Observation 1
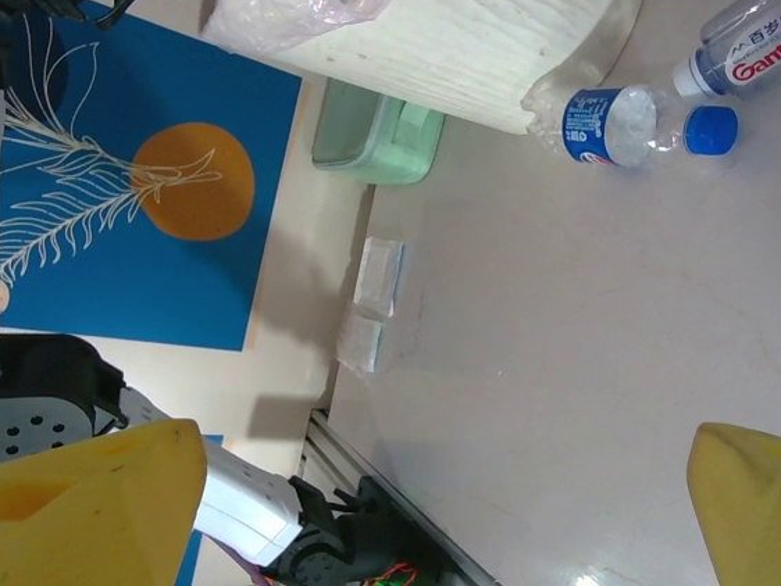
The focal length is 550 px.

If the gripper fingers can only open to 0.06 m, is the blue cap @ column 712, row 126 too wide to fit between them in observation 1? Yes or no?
No.
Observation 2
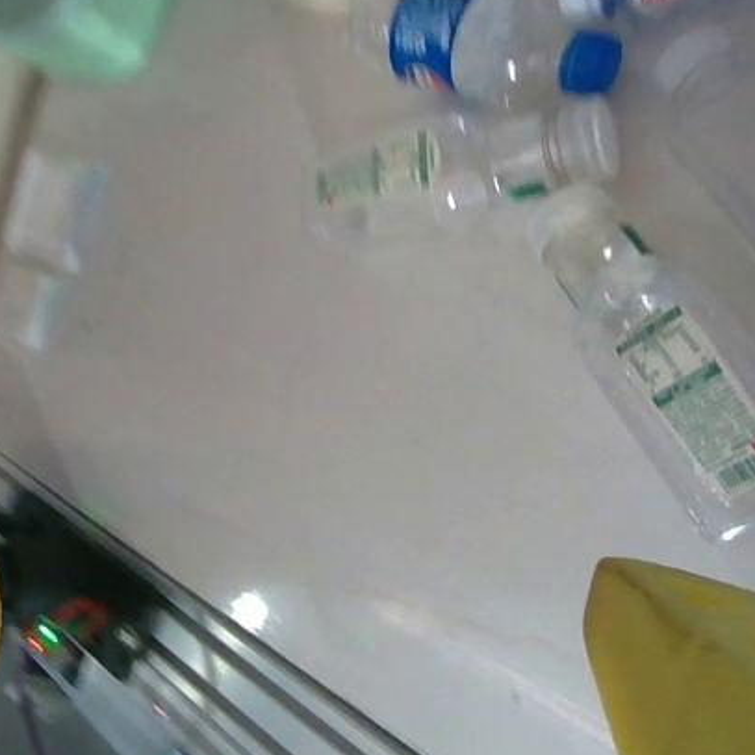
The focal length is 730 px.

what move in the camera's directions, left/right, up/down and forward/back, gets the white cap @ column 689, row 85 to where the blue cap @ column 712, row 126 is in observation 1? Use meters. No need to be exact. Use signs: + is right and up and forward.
+0.01, -0.03, -0.01
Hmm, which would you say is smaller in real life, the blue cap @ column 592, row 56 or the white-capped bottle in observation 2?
blue cap
